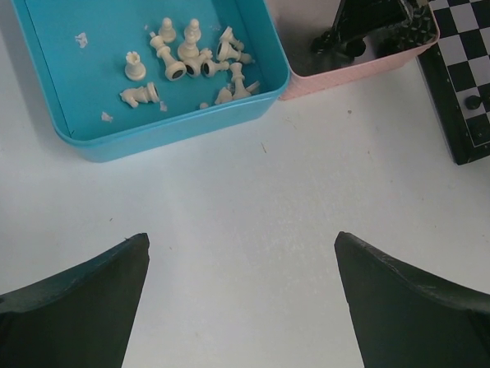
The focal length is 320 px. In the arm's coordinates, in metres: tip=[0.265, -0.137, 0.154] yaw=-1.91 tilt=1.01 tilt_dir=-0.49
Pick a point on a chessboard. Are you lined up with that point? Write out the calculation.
Chessboard: pixel (464, 67)
Spot straight below the gripper: (206, 232)
Error right in the image ≈ 0.288 m
Error up in the image ≈ 0.183 m
Image right, in the arm's axes = (cos(yaw), sin(yaw)) = (cos(-1.91), sin(-1.91)) = (-0.333, -0.943)
Image up, in the arm's axes = (-sin(yaw), cos(yaw)) = (0.943, -0.333)
Move = error right * image right + error up * image up = 0.288 * (-0.333, -0.943) + 0.183 * (0.943, -0.333) = (0.077, -0.333) m
New position = tip + move = (0.265, -0.137) + (0.077, -0.333) = (0.342, -0.470) m
Distance to move = sqrt(0.077^2 + (-0.333)^2) = 0.342 m
Lined up (within 0.02 m)? 0.342 >= 0.02, so no
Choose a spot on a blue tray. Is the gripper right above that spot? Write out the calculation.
Blue tray: pixel (82, 81)
Spot straight below the gripper: (206, 232)
Error right in the image ≈ -0.109 m
Error up in the image ≈ 0.130 m
Image right, in the arm's axes = (cos(yaw), sin(yaw)) = (cos(-1.91), sin(-1.91)) = (-0.333, -0.943)
Image up, in the arm's axes = (-sin(yaw), cos(yaw)) = (0.943, -0.333)
Move = error right * image right + error up * image up = -0.109 * (-0.333, -0.943) + 0.130 * (0.943, -0.333) = (0.159, 0.059) m
New position = tip + move = (0.265, -0.137) + (0.159, 0.059) = (0.424, -0.078) m
Distance to move = sqrt(0.159^2 + 0.059^2) = 0.170 m
Lined up (within 0.02 m)? 0.170 >= 0.02, so no
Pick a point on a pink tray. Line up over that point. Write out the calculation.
Pink tray: pixel (302, 17)
Spot straight below the gripper: (206, 232)
Error right in the image ≈ 0.098 m
Error up in the image ≈ 0.221 m
Image right, in the arm's axes = (cos(yaw), sin(yaw)) = (cos(-1.91), sin(-1.91)) = (-0.333, -0.943)
Image up, in the arm's axes = (-sin(yaw), cos(yaw)) = (0.943, -0.333)
Move = error right * image right + error up * image up = 0.098 * (-0.333, -0.943) + 0.221 * (0.943, -0.333) = (0.176, -0.166) m
New position = tip + move = (0.265, -0.137) + (0.176, -0.166) = (0.441, -0.303) m
Distance to move = sqrt(0.176^2 + (-0.166)^2) = 0.242 m
Lined up to begin with (within 0.02 m)? 0.242 >= 0.02, so no
